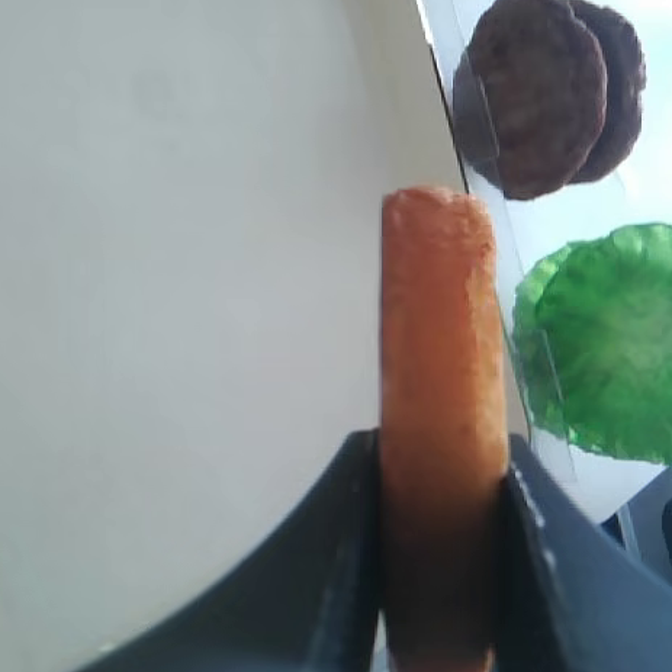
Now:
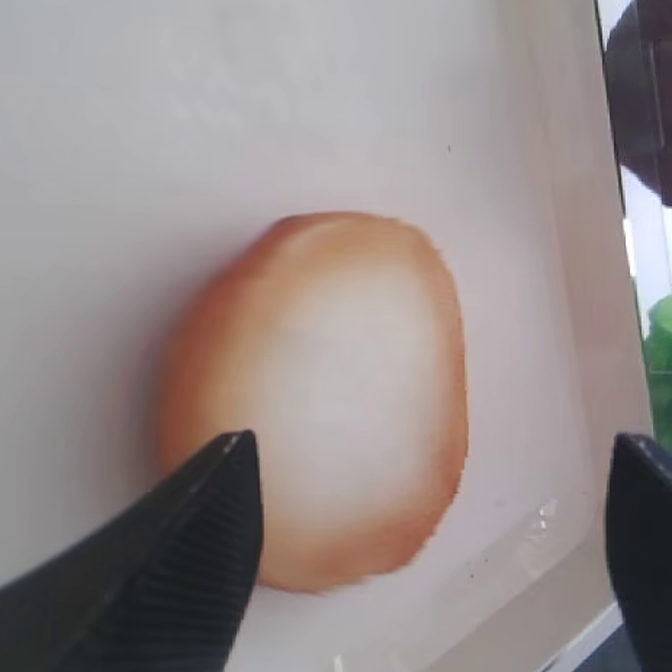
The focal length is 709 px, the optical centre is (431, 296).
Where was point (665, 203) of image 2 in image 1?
[506, 198]
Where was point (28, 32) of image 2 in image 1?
[2, 97]
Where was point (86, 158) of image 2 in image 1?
[44, 177]
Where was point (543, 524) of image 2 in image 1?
hidden
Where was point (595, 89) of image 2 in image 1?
[439, 114]
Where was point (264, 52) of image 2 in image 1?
[169, 101]
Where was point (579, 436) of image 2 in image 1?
hidden
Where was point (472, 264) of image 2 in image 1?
[349, 249]
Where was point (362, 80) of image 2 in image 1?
[247, 117]
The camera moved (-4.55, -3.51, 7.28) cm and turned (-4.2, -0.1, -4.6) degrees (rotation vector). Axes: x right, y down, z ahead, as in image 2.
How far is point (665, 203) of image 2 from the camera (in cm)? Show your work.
Same point in image 1: (506, 198)
Lens distortion: small
Without the rotation = (506, 198) rotated by (4.2, 0.1, 4.6) degrees = (518, 151)
Shift in x = 518 - 665 = -147 px
Pixels from centre = 518 - 431 = 87 px
Depth = (focal length * move right - pixels from centre * move ahead) / shift = (709 * (-4.55) - 87 * 7.28) / (-147) = (-3225.95 - 633.36) / (-147) = -3859.31 / (-147) = 26.3 cm
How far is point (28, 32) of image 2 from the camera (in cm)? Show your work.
Same point in image 1: (2, 97)
Lens distortion: small
Without the rotation = (2, 97) rotated by (4.2, 0.1, 4.6) degrees = (13, 5)
Shift in y = 5 - 32 = -27 px
Pixels from centre = 5 - 296 = -291 px
Depth = (focal length * move down - pixels from centre * move ahead) / shift = (709 * (-3.51) - (-291) * 7.28) / (-27) = (-2488.59 - (-2118.48)) / (-27) = -370.11 / (-27) = 13.7 cm
